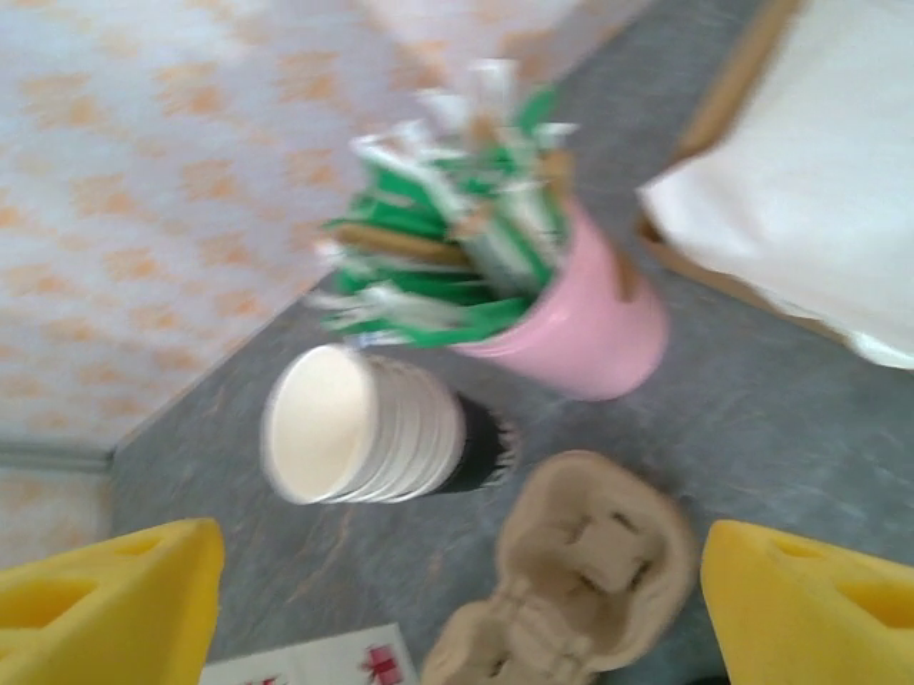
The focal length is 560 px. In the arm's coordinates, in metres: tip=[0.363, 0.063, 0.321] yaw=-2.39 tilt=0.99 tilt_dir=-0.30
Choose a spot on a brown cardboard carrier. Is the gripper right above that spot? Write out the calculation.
Brown cardboard carrier: at (594, 550)
Where the gripper would land: (781, 544)
Gap right in the picture ≈ -0.104 m
Gap up in the picture ≈ -0.003 m
Picture right, in the arm's axes = (cos(yaw), sin(yaw)) = (cos(-2.39), sin(-2.39)) = (-0.731, -0.683)
Picture up, in the arm's axes = (-sin(yaw), cos(yaw)) = (0.683, -0.731)
Move = gap right · picture right + gap up · picture up = -0.104 · (-0.731, -0.683) + (-0.003) · (0.683, -0.731) = (0.074, 0.073) m
Target = tip + move = (0.363, 0.063) + (0.074, 0.073) = (0.437, 0.136) m
Distance to move = √(0.074² + 0.073²) = 0.104 m
Lined up (within 0.02 m)? 0.104 ≥ 0.02, so no
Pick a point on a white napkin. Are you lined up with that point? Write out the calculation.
White napkin: at (797, 207)
Where the gripper would land: (781, 544)
Gap right in the picture ≈ 0.049 m
Gap up in the picture ≈ 0.191 m
Picture right, in the arm's axes = (cos(yaw), sin(yaw)) = (cos(-2.39), sin(-2.39)) = (-0.731, -0.683)
Picture up, in the arm's axes = (-sin(yaw), cos(yaw)) = (0.683, -0.731)
Move = gap right · picture right + gap up · picture up = 0.049 · (-0.731, -0.683) + 0.191 · (0.683, -0.731) = (0.095, -0.173) m
Target = tip + move = (0.363, 0.063) + (0.095, -0.173) = (0.458, -0.110) m
Distance to move = √(0.095² + (-0.173)²) = 0.197 m
Lined up (within 0.02 m)? 0.197 ≥ 0.02, so no
